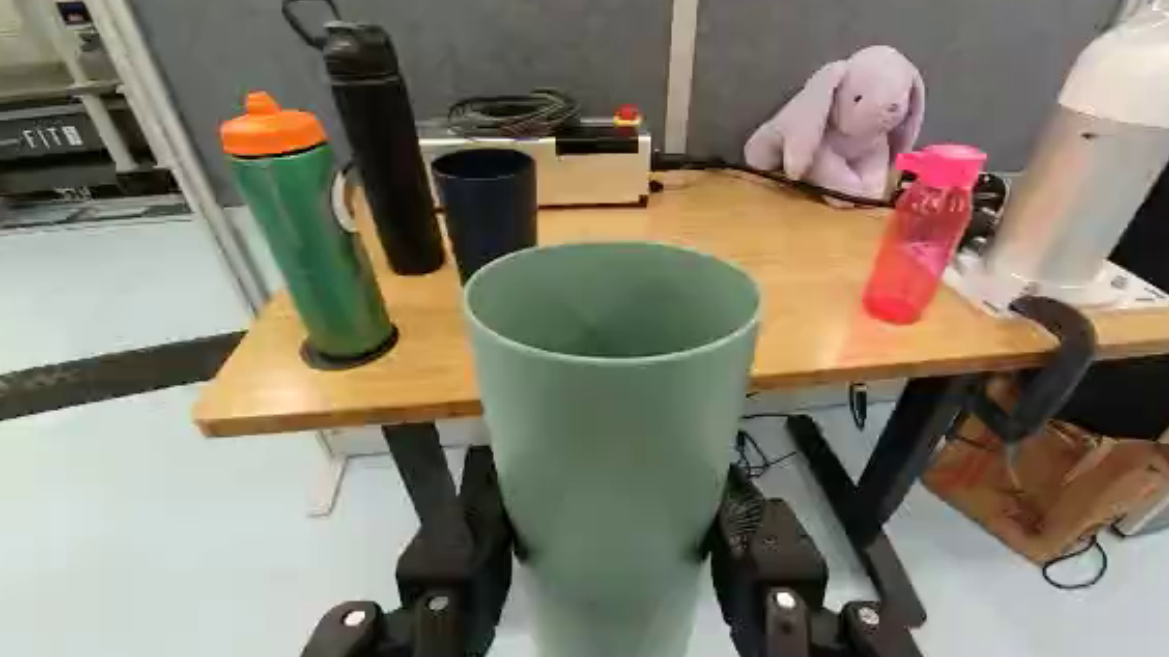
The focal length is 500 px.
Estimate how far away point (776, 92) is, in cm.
90.6
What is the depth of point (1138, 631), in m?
0.973
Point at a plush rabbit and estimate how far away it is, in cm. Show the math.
Position in the image: (838, 135)
Edge pixels: (793, 98), (916, 134)
Span in the image = √((916 − 793)² + (134 − 98)²) = 128 px
True span ≈ 20.1 cm
Depth = focal length × true span / span in the image = 500 × 20.1 / 128 = 78.5 cm
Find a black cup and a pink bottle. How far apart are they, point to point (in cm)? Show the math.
Black cup: pixel (483, 183), depth ≈ 39.0 cm
Pink bottle: pixel (931, 218), depth ≈ 47.2 cm
Offset across the image ≈ 40.7 cm
Depth offset = 47.2 − 39.0 = 8.2 cm
Distance = √(offset across the image² + depth offset²) = √(40.7² + 8.2²) = 41.5 cm
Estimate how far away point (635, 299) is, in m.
0.158
